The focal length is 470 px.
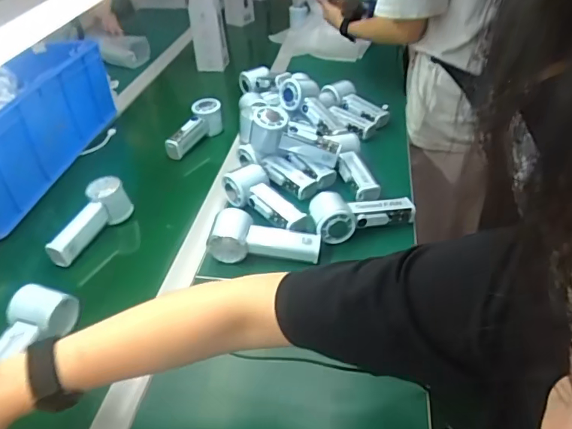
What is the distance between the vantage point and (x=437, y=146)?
3.155 ft

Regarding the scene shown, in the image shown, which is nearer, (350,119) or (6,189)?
(6,189)

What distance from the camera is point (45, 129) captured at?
2.717 feet

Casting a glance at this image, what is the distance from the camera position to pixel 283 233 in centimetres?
65.6

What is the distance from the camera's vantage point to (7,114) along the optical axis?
74.5cm

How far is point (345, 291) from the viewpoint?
1.114 ft

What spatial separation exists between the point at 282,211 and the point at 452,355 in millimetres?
424

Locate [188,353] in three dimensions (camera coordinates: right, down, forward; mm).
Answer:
(-84, 119, 407)

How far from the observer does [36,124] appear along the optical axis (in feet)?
2.640

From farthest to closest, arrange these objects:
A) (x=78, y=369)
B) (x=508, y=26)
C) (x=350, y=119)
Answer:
(x=350, y=119) → (x=508, y=26) → (x=78, y=369)

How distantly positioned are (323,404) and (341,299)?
0.210 meters

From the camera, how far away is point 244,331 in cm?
39.6

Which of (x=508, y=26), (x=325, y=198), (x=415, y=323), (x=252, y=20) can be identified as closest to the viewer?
(x=415, y=323)

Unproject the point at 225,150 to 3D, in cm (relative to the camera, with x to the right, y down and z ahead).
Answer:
(-13.0, -13.7, 101.7)

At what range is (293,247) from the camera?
2.126ft

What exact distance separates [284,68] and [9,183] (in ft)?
2.741

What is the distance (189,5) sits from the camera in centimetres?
127.3

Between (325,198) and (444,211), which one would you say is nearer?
(325,198)

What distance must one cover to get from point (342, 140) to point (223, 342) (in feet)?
1.682

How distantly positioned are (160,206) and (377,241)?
76.9 cm

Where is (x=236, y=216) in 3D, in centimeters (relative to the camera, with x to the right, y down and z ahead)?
(-7.0, 0.3, 66.7)

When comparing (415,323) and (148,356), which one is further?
(148,356)

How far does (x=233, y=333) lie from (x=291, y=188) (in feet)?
1.378
